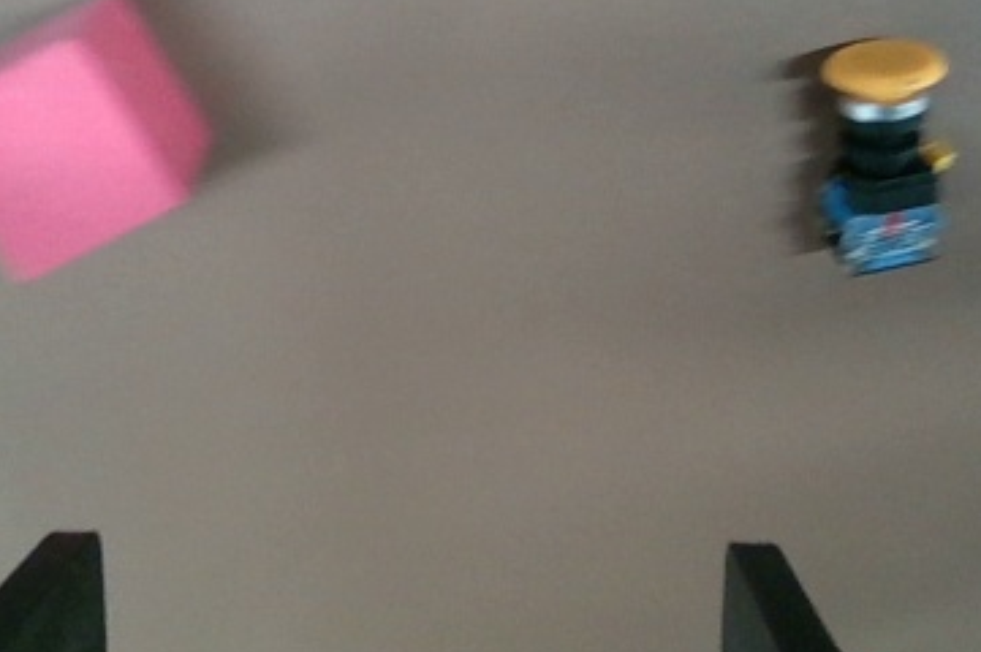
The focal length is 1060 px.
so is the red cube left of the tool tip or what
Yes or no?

Yes

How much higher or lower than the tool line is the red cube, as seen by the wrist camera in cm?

6.9 cm up

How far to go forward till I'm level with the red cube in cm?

14.7 cm

